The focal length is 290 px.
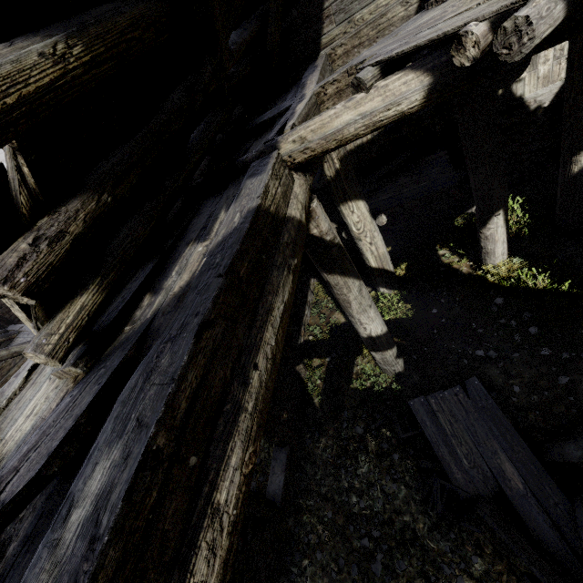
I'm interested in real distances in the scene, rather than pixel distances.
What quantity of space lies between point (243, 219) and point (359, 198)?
4050 mm

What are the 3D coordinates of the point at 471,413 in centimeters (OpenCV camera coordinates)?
(348, 235, 564)

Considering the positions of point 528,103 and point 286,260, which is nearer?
point 286,260

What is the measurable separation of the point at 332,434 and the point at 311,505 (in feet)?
5.37

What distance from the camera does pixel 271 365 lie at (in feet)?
7.00

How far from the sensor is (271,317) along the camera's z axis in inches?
90.3

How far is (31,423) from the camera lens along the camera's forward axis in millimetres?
2295

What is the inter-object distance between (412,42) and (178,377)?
3319mm

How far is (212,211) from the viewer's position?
3.40 m

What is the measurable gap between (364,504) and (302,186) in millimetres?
6748

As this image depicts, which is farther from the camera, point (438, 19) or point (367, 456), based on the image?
point (367, 456)

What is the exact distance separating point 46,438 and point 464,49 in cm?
375

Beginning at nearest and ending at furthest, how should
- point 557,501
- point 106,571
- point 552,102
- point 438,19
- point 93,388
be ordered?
point 106,571
point 93,388
point 438,19
point 557,501
point 552,102

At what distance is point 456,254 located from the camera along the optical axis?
773cm

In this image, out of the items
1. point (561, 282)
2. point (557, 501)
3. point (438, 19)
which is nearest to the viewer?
point (438, 19)

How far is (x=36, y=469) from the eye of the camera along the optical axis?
1.45 meters

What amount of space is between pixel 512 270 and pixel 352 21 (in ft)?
20.3

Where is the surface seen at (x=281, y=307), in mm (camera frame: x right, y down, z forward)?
(-79, 132, 2418)

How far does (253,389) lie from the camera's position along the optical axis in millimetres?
1935

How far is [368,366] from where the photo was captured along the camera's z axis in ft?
23.5

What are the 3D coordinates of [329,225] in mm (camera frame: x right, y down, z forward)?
(541, -944, 4168)

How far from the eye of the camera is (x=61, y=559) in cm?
115

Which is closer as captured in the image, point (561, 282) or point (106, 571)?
point (106, 571)
